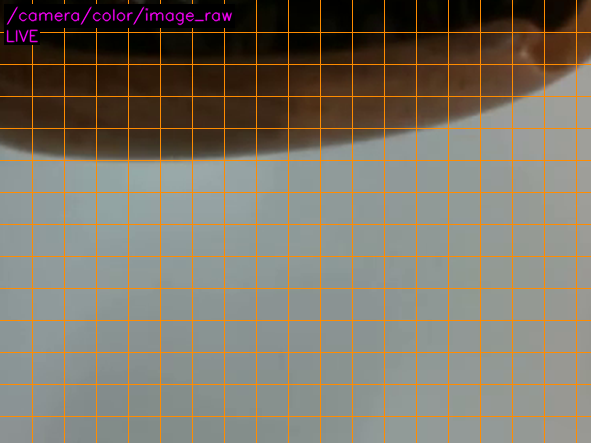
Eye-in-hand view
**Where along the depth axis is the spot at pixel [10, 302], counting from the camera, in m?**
0.321

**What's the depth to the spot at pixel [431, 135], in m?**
0.348

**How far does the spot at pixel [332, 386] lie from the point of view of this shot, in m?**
0.334

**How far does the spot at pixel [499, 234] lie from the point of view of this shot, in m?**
0.348

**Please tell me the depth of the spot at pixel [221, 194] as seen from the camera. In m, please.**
0.335

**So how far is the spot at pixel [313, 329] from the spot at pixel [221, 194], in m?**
0.056

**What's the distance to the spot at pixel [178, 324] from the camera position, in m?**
0.328

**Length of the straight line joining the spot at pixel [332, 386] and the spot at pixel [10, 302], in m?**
0.111

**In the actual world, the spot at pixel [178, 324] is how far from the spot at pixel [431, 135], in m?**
0.112

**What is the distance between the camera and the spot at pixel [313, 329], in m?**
0.335

